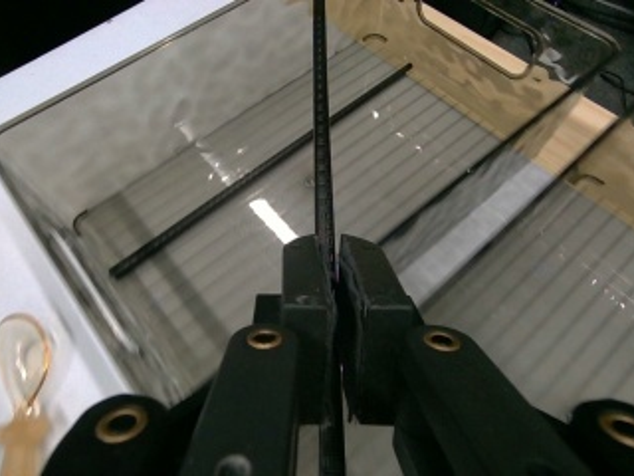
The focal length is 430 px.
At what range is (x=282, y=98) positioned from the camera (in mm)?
293

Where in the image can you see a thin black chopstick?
[321, 149]

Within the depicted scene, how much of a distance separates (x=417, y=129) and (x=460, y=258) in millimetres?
92

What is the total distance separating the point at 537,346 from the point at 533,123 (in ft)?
0.351

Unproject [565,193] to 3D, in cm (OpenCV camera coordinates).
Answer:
(14.4, -2.6, 26.1)

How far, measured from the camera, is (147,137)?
24.7cm

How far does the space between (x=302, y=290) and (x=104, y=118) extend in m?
0.193

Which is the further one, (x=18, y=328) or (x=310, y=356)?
(x=18, y=328)

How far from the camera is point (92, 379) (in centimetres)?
20.9

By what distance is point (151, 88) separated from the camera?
227 mm

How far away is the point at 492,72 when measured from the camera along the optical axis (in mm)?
272

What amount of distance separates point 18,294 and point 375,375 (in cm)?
23.5

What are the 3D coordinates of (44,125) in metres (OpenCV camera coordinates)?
(-0.132, -0.054, 0.198)

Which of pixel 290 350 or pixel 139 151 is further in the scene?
pixel 139 151

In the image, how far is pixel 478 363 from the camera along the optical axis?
6.4cm

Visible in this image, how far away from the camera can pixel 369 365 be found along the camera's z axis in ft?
0.242

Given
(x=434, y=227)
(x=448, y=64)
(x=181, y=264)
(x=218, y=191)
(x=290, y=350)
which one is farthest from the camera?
(x=448, y=64)

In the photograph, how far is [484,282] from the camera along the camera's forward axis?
0.770 feet
